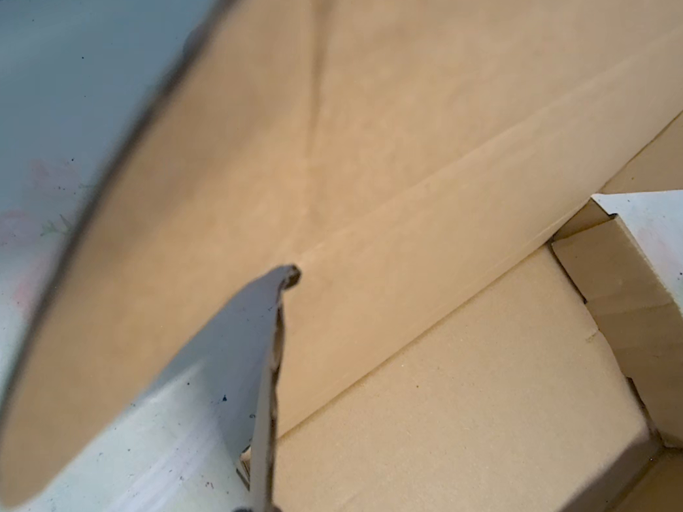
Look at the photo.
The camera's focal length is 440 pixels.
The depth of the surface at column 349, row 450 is 0.260 m.
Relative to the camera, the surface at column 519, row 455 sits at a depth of 0.308 m.
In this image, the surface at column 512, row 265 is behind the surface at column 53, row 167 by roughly 0.079 m.
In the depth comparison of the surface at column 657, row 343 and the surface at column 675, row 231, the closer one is the surface at column 657, row 343.
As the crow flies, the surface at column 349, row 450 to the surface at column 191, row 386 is 0.098 m.
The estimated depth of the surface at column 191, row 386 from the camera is 0.240 m.
